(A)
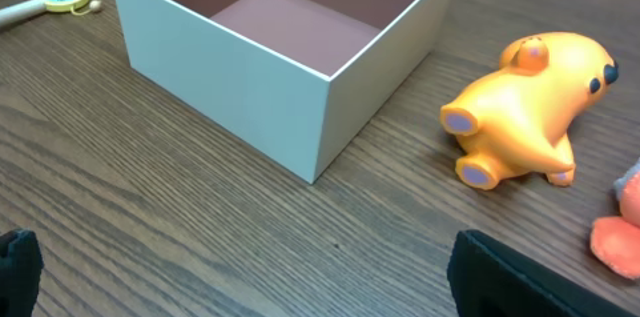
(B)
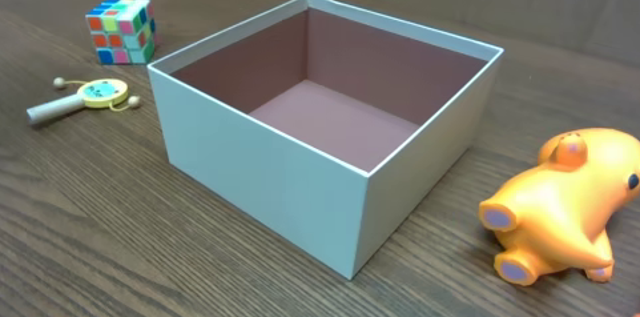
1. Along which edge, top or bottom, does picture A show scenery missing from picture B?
bottom
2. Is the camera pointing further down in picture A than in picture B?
yes
